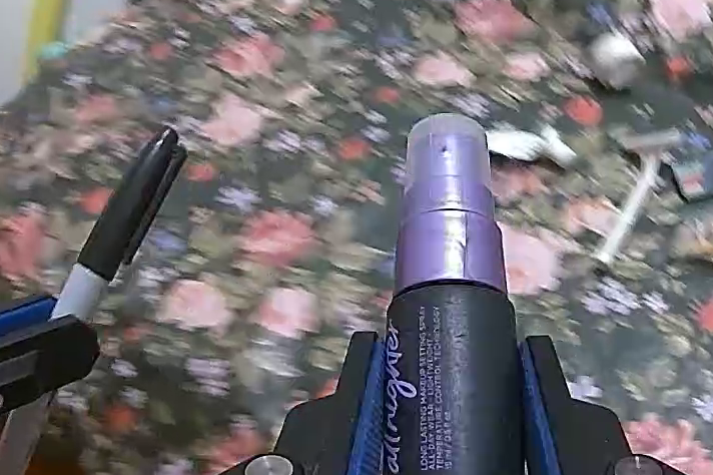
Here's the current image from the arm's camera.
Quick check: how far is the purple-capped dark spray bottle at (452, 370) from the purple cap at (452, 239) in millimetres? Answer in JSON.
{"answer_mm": 26}

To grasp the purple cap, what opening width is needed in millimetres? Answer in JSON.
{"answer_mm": 19}

